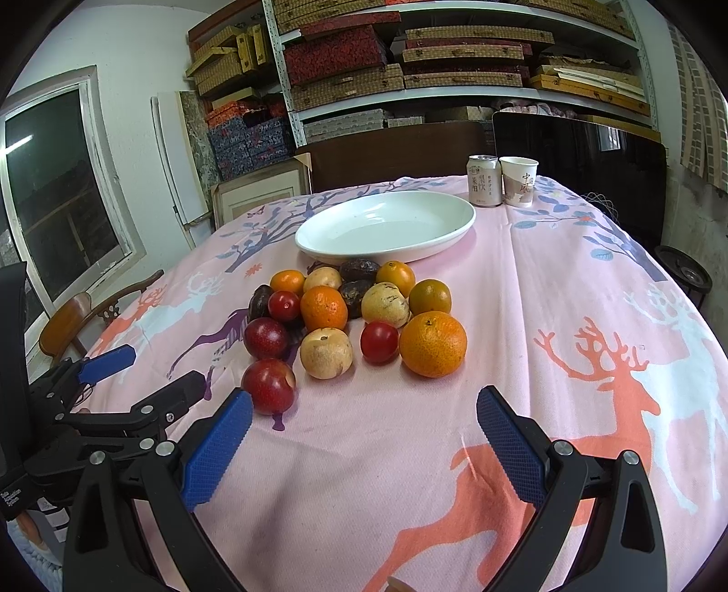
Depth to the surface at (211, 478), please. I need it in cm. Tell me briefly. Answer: Around 6.8cm.
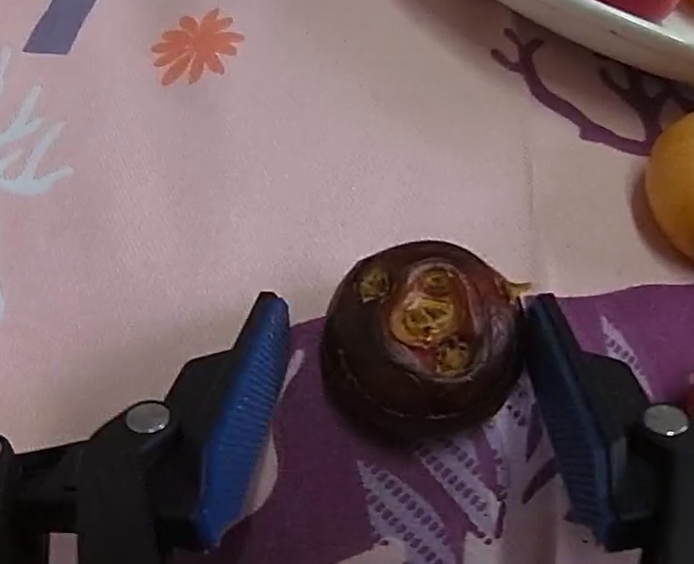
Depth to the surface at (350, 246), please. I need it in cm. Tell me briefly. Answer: Around 14.3cm.
